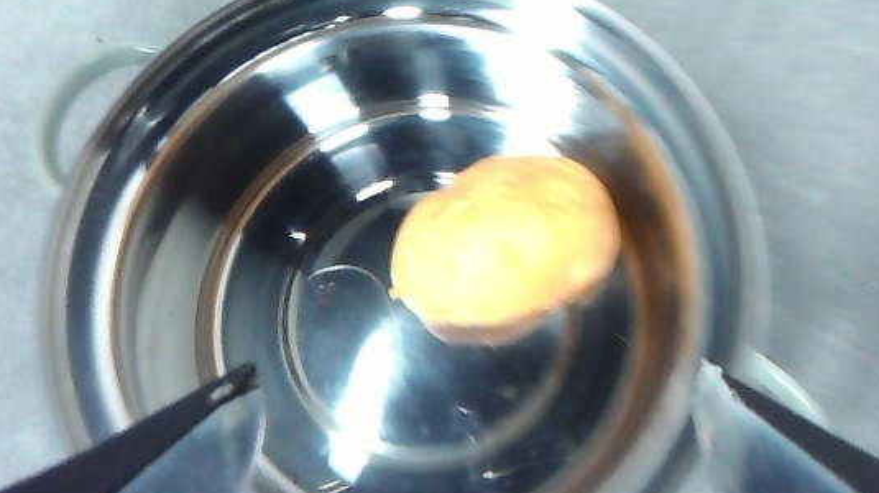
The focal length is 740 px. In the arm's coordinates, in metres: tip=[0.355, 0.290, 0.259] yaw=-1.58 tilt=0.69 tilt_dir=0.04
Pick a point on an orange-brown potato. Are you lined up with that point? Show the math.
Orange-brown potato: at (503, 247)
Going straight down, the gripper lands at: (491, 443)
Error right in the image ≈ 0.004 m
Error up in the image ≈ 0.064 m
Image right, in the arm's axes = (cos(yaw), sin(yaw)) = (cos(-1.58), sin(-1.58)) = (-0.009, -1.000)
Image up, in the arm's axes = (-sin(yaw), cos(yaw)) = (1.000, -0.009)
Move = error right × image right + error up × image up = 0.004 × (-0.009, -1.000) + 0.064 × (1.000, -0.009) = (0.064, -0.005) m
New position = tip + move = (0.355, 0.290) + (0.064, -0.005) = (0.419, 0.285) m
Length of the move = √(0.064² + (-0.005)²) = 0.064 m
Lined up (within 0.02 m)? 0.064 ≥ 0.02, so no
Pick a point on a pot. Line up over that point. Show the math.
Pot: at (99, 260)
Going straight down, the gripper lands at: (491, 443)
Error right in the image ≈ -0.135 m
Error up in the image ≈ 0.054 m
Image right, in the arm's axes = (cos(yaw), sin(yaw)) = (cos(-1.58), sin(-1.58)) = (-0.009, -1.000)
Image up, in the arm's axes = (-sin(yaw), cos(yaw)) = (1.000, -0.009)
Move = error right × image right + error up × image up = -0.135 × (-0.009, -1.000) + 0.054 × (1.000, -0.009) = (0.055, 0.135) m
New position = tip + move = (0.355, 0.290) + (0.055, 0.135) = (0.410, 0.425) m
Length of the move = √(0.055² + 0.135²) = 0.146 m
Lined up to begin with (within 0.02 m)? 0.146 ≥ 0.02, so no
